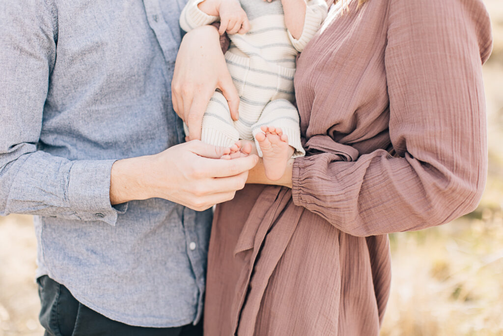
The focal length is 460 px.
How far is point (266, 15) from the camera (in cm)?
83.3
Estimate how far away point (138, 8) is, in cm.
80.9
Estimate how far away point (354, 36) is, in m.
0.693
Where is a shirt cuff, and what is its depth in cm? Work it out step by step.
Location: (93, 191)
Edge pixels: (82, 160), (102, 221)
Span in the image = √((102 − 82)² + (221 − 160)²) = 64 px
Real span ≈ 9.8 cm
Distance from the camera = focal length × real span / span in the image = 460 × 9.8 / 64 = 70.4 cm
